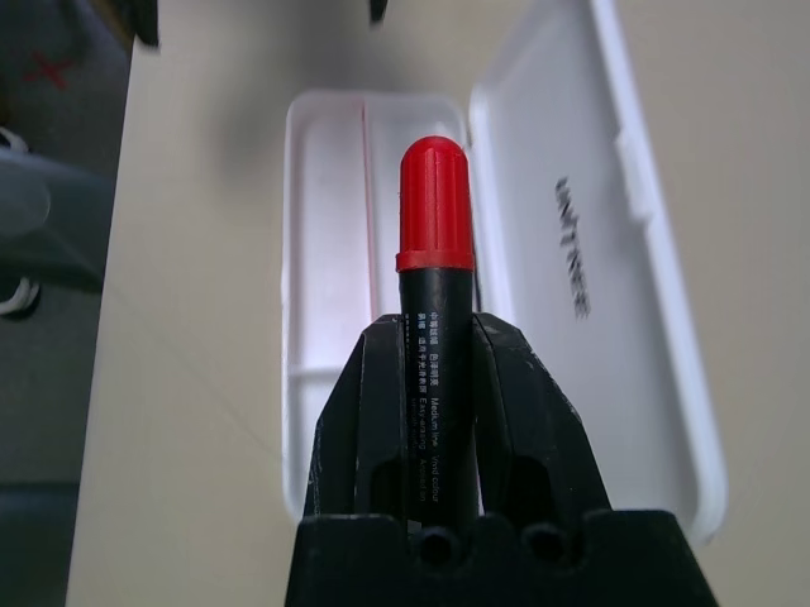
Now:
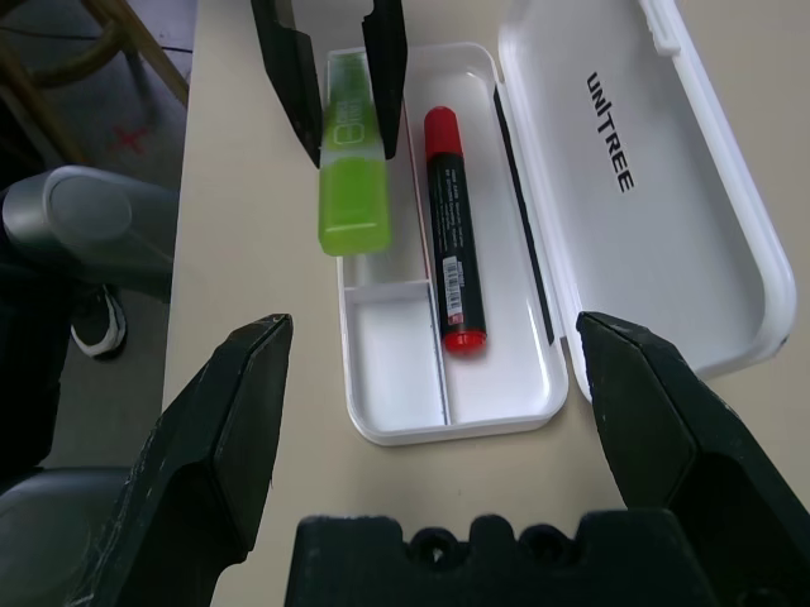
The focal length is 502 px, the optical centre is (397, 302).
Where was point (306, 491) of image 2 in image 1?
[236, 580]
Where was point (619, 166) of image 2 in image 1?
[577, 287]
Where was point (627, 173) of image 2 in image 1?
[583, 298]
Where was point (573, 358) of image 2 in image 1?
hidden
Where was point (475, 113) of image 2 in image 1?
hidden
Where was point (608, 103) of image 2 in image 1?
[575, 215]
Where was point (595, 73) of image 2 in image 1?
[565, 179]
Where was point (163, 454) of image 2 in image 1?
on the gripper
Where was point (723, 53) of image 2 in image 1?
[682, 136]
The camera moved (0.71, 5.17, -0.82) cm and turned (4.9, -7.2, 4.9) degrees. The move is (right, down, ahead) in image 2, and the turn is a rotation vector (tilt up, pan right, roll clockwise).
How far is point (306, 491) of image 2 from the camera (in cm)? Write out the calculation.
Same point in image 1: (236, 580)
Lens distortion: small
With the camera's turn undone = (236, 580) rotated by (-4.9, 7.2, -4.9) degrees = (323, 640)
Disparity in y = 640 - 491 = 149 px
Pixels from centre = 640 - 302 = 338 px
Depth = (focal length · move down - pixels from centre · move ahead) / disparity = (502 · 5.17 - 338 · (-0.82)) / 149 = (2595.34 - (-277.16)) / 149 = 2872.5 / 149 = 19.3 cm
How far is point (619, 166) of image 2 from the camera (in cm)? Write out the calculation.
Same point in image 1: (577, 287)
Lens distortion: small
With the camera's turn undone = (577, 287) rotated by (-4.9, 7.2, -4.9) degrees = (652, 311)
Disparity in y = 311 - 166 = 145 px
Pixels from centre = 311 - 302 = 9 px
Depth = (focal length · move down - pixels from centre · move ahead) / disparity = (502 · 5.17 - 9 · (-0.82)) / 145 = (2595.34 - (-7.38)) / 145 = 2602.72 / 145 = 17.9 cm
